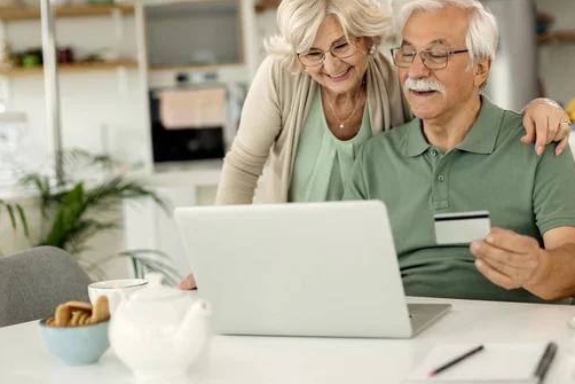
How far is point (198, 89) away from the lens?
6756mm

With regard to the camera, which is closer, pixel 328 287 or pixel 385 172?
pixel 328 287

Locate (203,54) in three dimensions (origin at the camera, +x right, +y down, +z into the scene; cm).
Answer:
(-64, -105, 685)

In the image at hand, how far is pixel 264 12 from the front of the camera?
21.3 ft

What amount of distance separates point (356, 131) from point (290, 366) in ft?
3.48

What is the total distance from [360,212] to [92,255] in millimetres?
2675

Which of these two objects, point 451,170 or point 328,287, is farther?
point 451,170

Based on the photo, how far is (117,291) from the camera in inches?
53.6

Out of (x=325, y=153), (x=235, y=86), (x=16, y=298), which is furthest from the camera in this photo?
(x=235, y=86)

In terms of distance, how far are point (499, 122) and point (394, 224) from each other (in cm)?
33

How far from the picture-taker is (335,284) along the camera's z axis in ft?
4.51

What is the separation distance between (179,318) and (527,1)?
5.92 metres

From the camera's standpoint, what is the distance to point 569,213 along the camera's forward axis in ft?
6.03

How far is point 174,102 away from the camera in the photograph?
6.68 meters

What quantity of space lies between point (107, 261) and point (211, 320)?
2379 millimetres

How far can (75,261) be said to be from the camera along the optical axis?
2051 mm

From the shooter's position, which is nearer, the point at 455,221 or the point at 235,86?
the point at 455,221

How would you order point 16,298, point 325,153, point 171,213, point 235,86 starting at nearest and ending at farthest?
point 16,298
point 325,153
point 171,213
point 235,86

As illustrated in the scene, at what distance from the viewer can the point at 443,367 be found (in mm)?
1162

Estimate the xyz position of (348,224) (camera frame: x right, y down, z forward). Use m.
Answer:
(0.09, 0.05, 1.29)

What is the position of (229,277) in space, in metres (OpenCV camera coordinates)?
(-0.09, 0.14, 1.43)

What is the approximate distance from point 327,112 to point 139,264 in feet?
6.74

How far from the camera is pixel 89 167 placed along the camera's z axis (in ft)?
23.3
